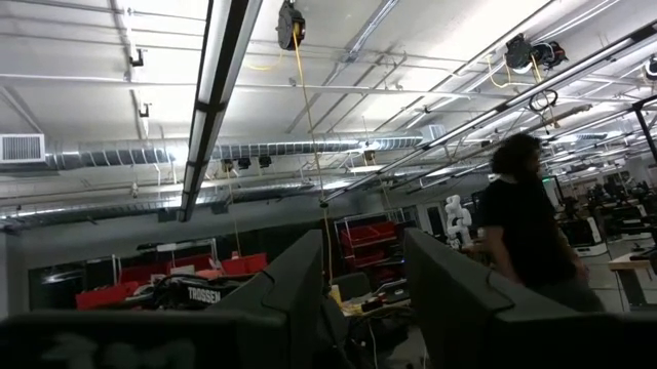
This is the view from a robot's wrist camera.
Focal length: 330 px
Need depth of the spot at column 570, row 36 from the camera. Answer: Around 3.69 m.
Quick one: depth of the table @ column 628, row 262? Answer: Around 2.02 m.
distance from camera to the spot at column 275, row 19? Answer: Around 2.57 m.
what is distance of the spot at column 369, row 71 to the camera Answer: Around 3.54 m.
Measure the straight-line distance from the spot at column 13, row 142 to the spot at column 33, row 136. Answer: Around 0.16 m.
